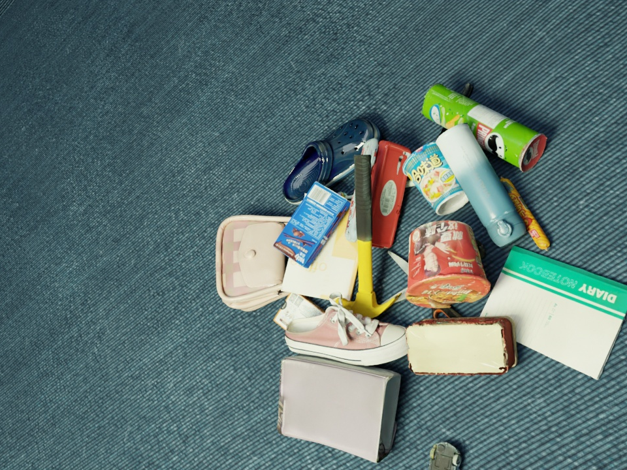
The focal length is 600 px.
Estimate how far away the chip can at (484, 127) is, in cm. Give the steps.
Opposite edges: (424, 98), (541, 156)
Actual size across the view ≈ 23.5 cm
Size in pixels = √((541 − 424)² + (156 − 98)²) = 131 px
Depth = focal length × actual size ÷ size in pixels = 600 × 23.5 ÷ 131 = 107.6 cm
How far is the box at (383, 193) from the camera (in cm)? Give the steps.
Opposite edges: (395, 143), (373, 246)
Actual size across the view ≈ 20.3 cm
Size in pixels = √((395 − 373)² + (246 − 143)²) = 105 px
Depth = focal length × actual size ÷ size in pixels = 600 × 20.3 ÷ 105 = 116.0 cm
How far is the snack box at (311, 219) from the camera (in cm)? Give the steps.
Opposite edges: (334, 191), (290, 258)
Actual size across the view ≈ 15.8 cm
Size in pixels = √((334 − 290)² + (258 − 191)²) = 80 px
Depth = focal length × actual size ÷ size in pixels = 600 × 15.8 ÷ 80 = 118.5 cm
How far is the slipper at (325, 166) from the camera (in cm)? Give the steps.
Opposite edges: (282, 188), (380, 133)
Actual size across the view ≈ 23.4 cm
Size in pixels = √((380 − 282)² + (188 − 133)²) = 112 px
Depth = focal length × actual size ÷ size in pixels = 600 × 23.4 ÷ 112 = 125.4 cm
